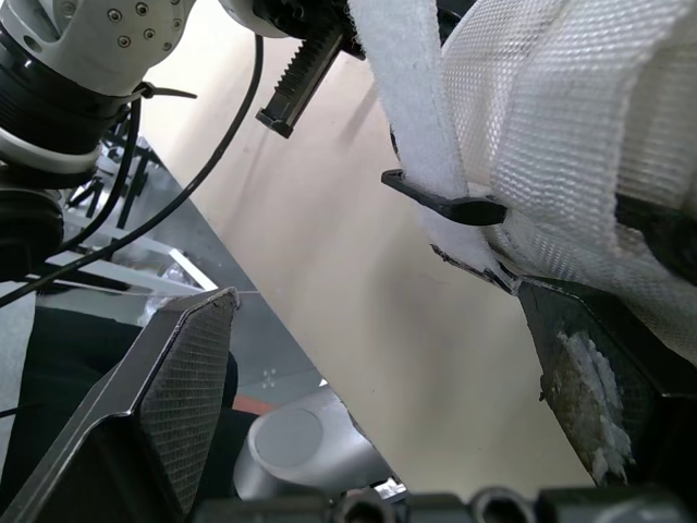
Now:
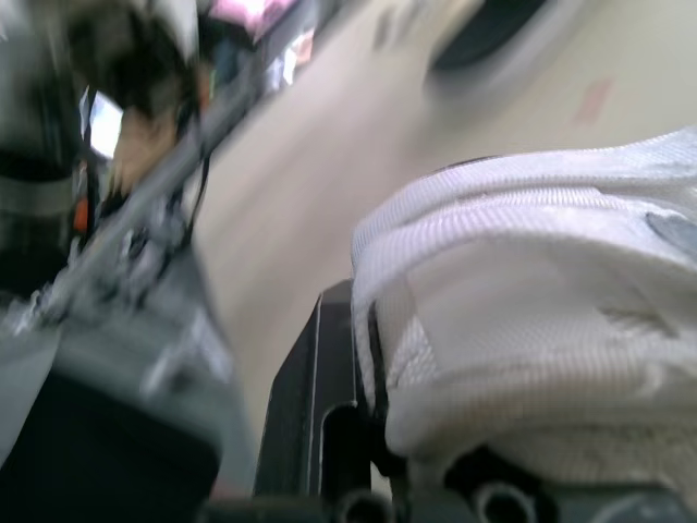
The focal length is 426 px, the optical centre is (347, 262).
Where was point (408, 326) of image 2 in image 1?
moved
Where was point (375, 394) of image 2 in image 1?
moved
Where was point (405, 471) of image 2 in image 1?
on the gripper
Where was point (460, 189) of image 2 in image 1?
moved
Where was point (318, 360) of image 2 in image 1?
on the gripper
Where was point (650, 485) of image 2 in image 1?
on the gripper
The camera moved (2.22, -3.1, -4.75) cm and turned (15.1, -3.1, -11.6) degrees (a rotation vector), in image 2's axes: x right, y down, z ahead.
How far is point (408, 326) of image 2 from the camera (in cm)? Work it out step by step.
In image 1: it moved, so can't triangulate
Estimated depth: about 6.2 cm
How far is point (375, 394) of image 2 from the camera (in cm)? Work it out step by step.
In image 1: it moved, so can't triangulate
Estimated depth: about 6.0 cm
